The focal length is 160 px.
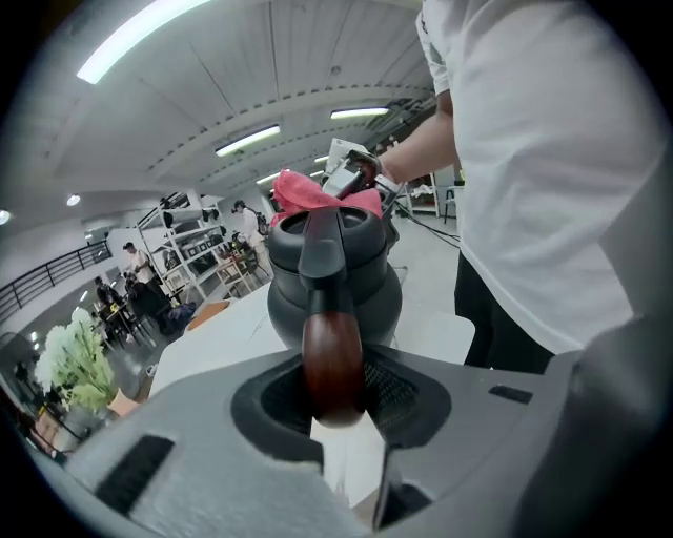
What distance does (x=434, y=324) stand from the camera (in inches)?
9.61

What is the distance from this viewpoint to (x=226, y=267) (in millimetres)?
2399

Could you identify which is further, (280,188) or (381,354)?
(280,188)

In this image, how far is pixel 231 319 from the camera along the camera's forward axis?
0.478 metres

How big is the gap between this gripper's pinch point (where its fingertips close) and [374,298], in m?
0.036

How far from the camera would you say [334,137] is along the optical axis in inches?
161.92

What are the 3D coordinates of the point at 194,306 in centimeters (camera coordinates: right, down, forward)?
(-200.3, 55.2, 176.1)

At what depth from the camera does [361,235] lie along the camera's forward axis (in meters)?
0.099

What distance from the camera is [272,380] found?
0.198 feet

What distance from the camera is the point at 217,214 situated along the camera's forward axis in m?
3.120

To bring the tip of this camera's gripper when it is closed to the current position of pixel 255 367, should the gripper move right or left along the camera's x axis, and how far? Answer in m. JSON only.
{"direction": "left", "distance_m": 0.048}

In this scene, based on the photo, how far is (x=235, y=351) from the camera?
333mm

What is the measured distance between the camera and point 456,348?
0.623ft

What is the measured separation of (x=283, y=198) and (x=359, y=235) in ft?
0.330

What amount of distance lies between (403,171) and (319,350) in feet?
1.190

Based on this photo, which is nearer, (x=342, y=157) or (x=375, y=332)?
(x=375, y=332)

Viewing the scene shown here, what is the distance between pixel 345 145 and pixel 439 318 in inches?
13.78

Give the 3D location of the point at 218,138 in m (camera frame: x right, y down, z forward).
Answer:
(-2.088, -2.295, 1.940)

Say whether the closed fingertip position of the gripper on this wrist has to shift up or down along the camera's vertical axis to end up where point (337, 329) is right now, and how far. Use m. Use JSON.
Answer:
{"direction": "up", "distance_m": 0.025}

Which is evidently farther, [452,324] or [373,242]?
[452,324]

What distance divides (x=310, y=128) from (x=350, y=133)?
1642 millimetres

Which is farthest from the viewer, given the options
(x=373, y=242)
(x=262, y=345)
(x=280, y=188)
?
(x=262, y=345)

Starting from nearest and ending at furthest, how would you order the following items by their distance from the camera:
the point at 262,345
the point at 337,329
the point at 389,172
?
the point at 337,329, the point at 389,172, the point at 262,345

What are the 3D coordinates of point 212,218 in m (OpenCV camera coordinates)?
(-2.785, -1.118, 2.976)

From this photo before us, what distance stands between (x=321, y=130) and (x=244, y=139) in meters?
2.413

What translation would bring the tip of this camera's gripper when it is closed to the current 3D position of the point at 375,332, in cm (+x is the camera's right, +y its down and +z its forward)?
(2.1, -0.5, 0.0)

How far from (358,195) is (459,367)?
21.5 centimetres
